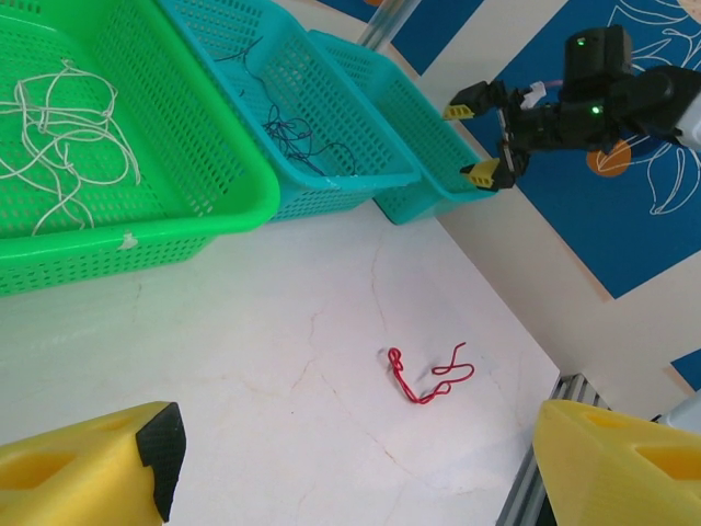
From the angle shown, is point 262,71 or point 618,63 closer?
point 618,63

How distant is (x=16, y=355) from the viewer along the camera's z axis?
10.22 inches

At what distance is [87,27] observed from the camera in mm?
441

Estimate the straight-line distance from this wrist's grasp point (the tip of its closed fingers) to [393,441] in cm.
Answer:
33.5

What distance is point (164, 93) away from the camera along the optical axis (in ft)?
1.331

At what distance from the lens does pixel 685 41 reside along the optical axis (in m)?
0.596

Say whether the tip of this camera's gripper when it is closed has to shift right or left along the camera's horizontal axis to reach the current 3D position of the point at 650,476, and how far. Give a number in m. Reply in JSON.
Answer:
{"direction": "right", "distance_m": 0.042}

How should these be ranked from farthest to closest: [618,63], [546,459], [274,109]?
[274,109]
[618,63]
[546,459]

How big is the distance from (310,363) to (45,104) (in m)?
0.330

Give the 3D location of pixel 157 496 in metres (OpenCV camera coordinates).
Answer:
(-0.039, 0.047, 0.085)

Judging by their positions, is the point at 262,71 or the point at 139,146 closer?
the point at 139,146

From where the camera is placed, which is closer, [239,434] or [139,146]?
[239,434]

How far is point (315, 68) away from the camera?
24.22 inches

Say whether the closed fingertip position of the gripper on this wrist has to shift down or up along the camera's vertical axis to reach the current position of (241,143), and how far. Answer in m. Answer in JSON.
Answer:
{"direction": "up", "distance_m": 0.138}

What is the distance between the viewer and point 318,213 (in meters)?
0.528

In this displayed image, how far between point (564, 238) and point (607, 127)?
280mm

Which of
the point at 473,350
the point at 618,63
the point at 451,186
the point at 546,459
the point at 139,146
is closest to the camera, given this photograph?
the point at 546,459

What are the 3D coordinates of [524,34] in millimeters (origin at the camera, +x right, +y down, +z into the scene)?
(287, -377, 707)

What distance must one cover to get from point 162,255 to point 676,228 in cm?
70.3

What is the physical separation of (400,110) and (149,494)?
833mm

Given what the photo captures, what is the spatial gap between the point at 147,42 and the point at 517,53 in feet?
1.915

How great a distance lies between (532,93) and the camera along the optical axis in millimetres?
588

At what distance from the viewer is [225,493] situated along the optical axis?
284 mm

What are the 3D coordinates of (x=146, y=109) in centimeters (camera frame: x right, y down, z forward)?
(-20.0, -15.0, 41.8)

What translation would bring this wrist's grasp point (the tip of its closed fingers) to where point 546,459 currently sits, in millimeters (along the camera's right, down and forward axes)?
(40, 7, -3)

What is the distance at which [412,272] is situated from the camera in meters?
0.607

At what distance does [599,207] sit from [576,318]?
191mm
